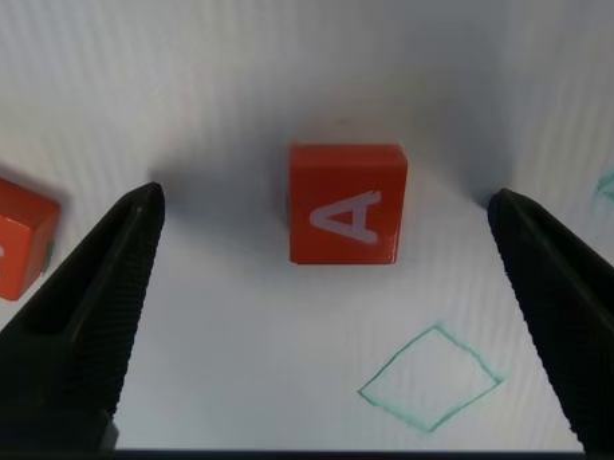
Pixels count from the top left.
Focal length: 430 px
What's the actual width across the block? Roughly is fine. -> 3 cm
